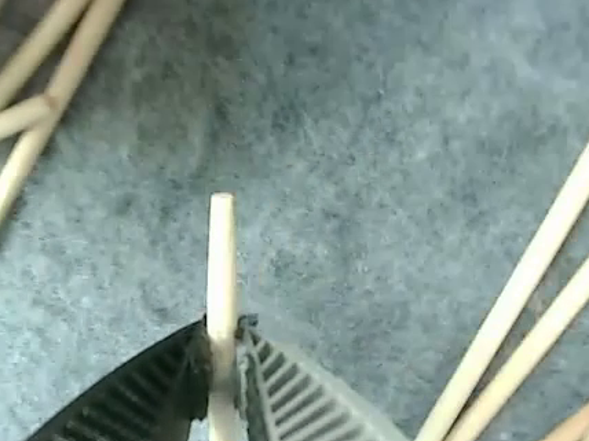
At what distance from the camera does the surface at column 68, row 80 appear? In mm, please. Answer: Roughly 149 mm
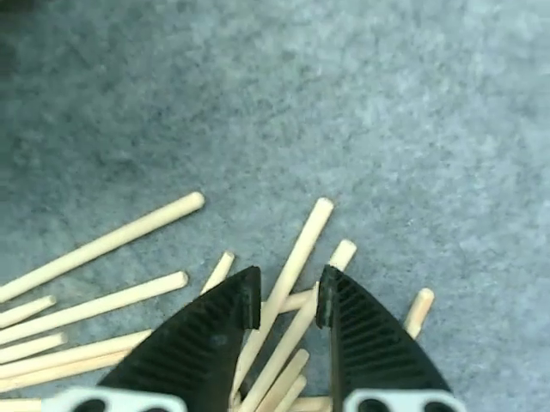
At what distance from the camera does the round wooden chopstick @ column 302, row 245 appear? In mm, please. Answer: Roughly 132 mm
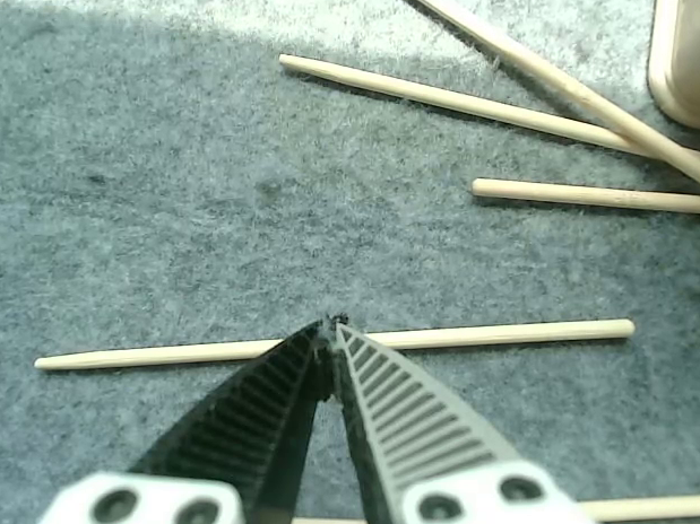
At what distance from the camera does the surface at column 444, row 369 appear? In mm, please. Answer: Roughly 163 mm
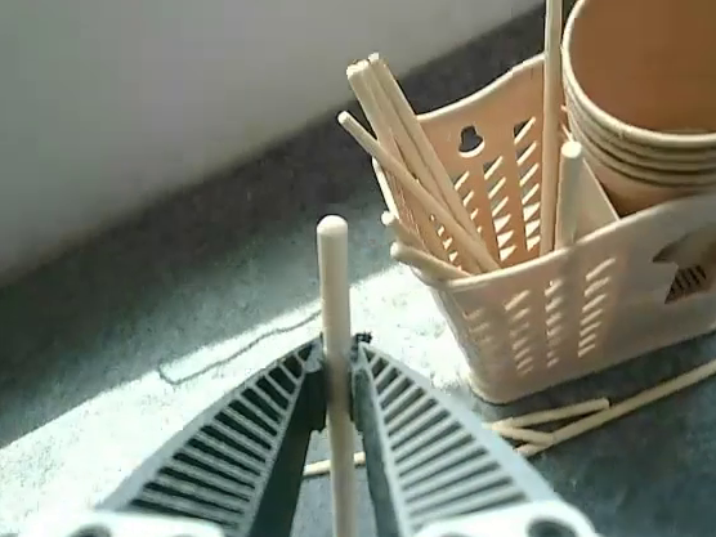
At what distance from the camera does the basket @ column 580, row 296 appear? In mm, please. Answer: Roughly 229 mm
